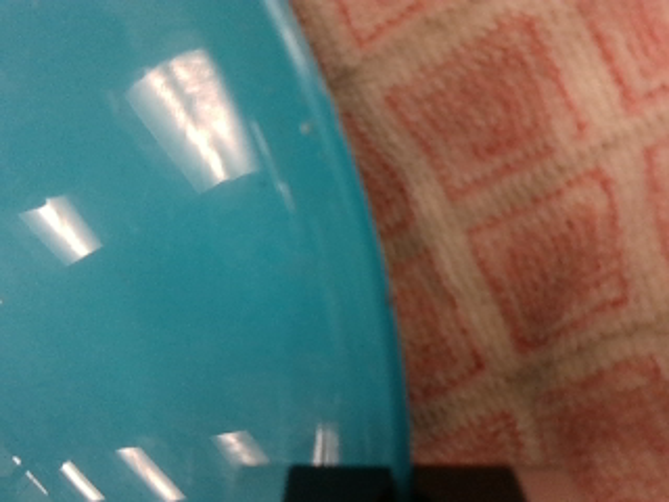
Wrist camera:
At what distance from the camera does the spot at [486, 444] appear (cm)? approx. 7.8 centimeters
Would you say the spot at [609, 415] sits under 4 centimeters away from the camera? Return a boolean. false
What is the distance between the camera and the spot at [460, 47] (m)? approx. 0.072 meters
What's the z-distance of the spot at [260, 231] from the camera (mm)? approx. 81 millimeters
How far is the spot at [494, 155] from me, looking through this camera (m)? approx. 0.075 meters
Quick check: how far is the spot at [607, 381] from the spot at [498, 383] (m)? approx. 0.013 meters
